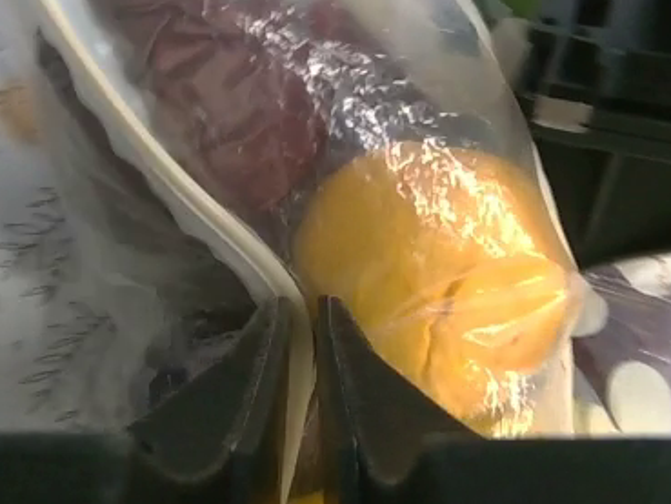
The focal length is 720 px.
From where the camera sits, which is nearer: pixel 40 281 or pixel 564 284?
pixel 564 284

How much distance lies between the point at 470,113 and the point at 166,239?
0.081 metres

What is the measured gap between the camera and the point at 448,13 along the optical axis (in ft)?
0.549

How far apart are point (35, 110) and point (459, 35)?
0.395ft

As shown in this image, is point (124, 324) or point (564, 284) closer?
point (564, 284)

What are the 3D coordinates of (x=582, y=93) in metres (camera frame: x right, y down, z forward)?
(0.047, -0.030, 0.136)

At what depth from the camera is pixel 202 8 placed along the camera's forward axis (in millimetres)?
153

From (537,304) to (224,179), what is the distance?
0.069 meters

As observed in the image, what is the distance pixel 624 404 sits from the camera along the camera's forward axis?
209 millimetres

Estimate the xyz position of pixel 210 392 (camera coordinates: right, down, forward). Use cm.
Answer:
(-1.6, 1.8, 9.4)

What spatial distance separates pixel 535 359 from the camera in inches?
5.75

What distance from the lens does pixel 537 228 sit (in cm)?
15.1

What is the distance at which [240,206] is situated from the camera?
0.150m

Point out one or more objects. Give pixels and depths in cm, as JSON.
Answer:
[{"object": "orange-yellow fruit", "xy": [435, 261], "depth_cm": 14.0}]

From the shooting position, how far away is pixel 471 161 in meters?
0.149

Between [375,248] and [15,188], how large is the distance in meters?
0.111

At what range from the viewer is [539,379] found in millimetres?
147
